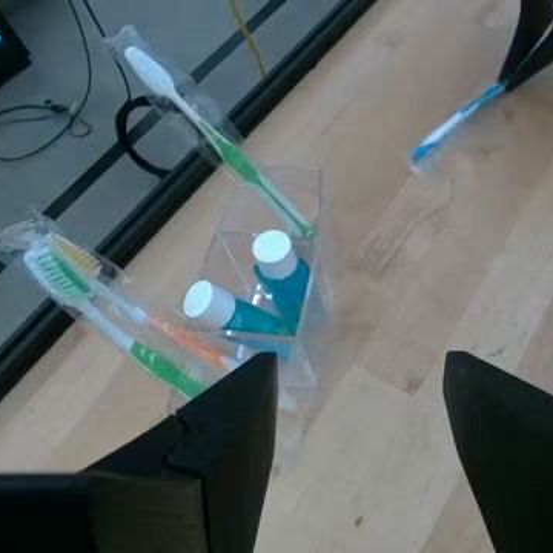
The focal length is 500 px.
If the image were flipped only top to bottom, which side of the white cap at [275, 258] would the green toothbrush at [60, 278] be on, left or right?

left

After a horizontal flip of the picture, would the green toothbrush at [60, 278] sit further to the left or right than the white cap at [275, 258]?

right

